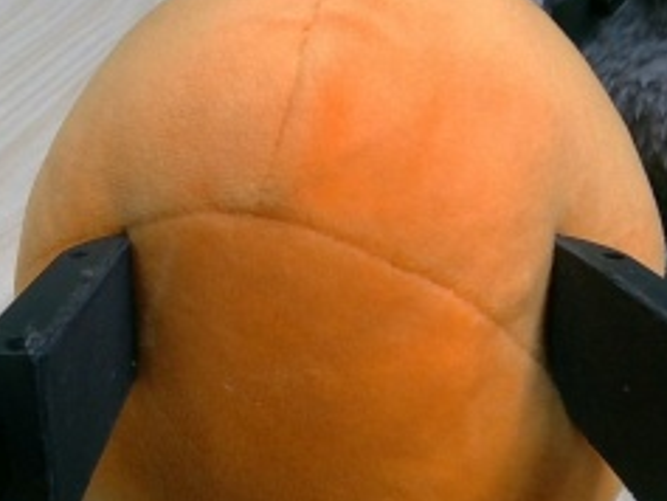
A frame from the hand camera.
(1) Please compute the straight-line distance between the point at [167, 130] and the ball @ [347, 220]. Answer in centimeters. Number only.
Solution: 2.9
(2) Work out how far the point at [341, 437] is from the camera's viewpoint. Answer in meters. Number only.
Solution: 0.081
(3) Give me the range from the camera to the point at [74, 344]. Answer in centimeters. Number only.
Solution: 6.6
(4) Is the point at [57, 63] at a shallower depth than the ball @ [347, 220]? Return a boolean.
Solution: False
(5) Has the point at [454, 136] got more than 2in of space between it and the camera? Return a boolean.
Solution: True
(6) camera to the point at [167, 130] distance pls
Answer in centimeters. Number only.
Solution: 8.3
